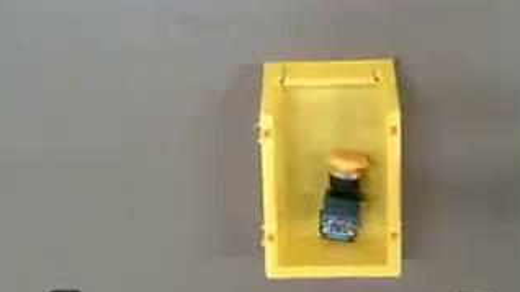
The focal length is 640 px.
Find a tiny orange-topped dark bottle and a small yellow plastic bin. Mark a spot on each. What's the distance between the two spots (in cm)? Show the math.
Tiny orange-topped dark bottle: at (340, 196), depth ~ 58.3 cm
Small yellow plastic bin: at (332, 261), depth ~ 55.5 cm
Difference across the image ~ 5.4 cm
Depth difference = 58.3 - 55.5 = 2.8 cm
Distance = sqrt(difference across the image**2 + depth difference**2) = sqrt(5.4**2 + 2.8**2) = 6.1 cm
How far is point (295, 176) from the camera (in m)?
0.603
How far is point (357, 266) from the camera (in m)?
0.549
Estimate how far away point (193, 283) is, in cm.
62.1
